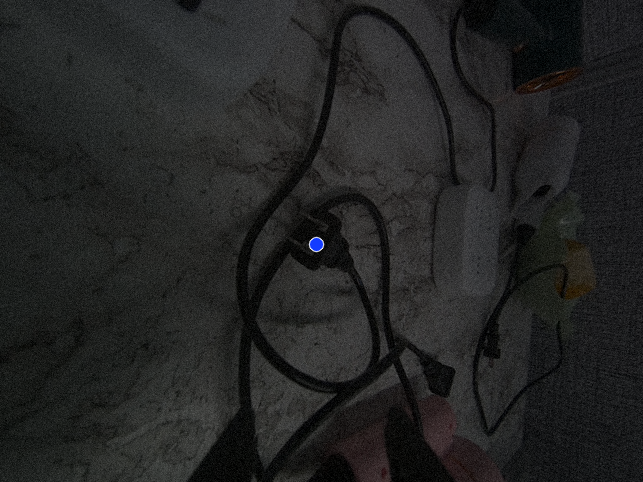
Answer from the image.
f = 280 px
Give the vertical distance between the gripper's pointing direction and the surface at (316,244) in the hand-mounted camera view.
Moving 3cm up aligns it.
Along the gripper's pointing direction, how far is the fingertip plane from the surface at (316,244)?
About 6cm along the axis.
